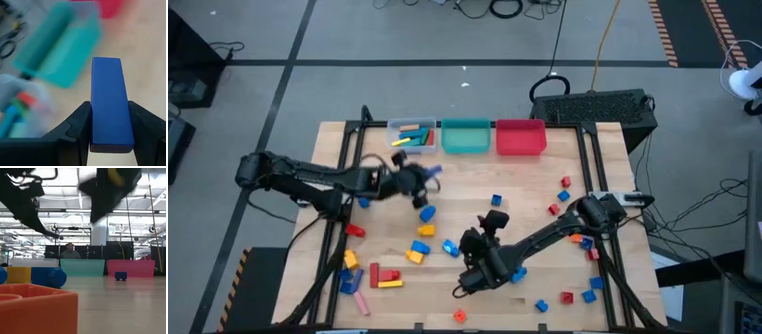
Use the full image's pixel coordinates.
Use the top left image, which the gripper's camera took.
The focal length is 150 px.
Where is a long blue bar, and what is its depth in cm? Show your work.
Position in the image: (107, 92)
Opposite edges: (90, 105), (128, 105)
Size in pixels = 128 − 90 = 38 px
Actual size ≈ 2.4 cm
Distance from the camera = focal length × actual size ÷ size in pixels = 150 × 2.4 ÷ 38 = 9.5 cm
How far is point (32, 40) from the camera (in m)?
0.324
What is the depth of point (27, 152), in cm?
3.5
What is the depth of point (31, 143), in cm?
3.5
